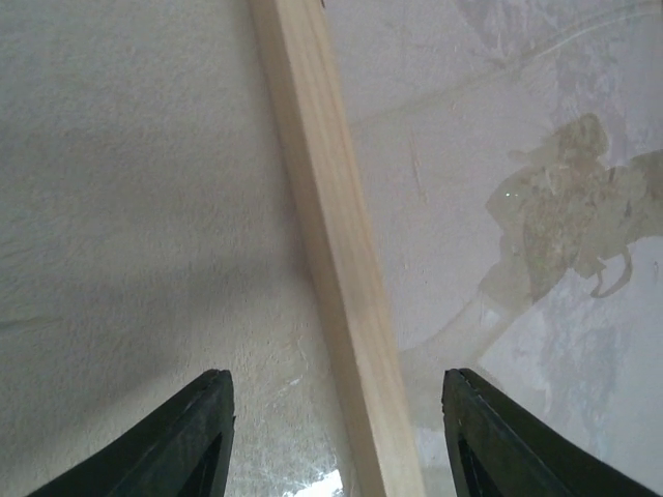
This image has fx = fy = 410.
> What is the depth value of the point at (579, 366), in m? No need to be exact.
Its depth is about 0.21 meters.
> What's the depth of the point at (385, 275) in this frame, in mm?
About 143 millimeters.
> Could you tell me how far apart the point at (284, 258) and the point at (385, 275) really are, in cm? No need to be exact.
They're about 4 centimeters apart.
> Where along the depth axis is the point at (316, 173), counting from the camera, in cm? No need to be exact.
The camera is 12 centimeters from the point at (316, 173).
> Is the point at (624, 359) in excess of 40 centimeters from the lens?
no
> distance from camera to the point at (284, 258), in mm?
That's 123 millimeters.
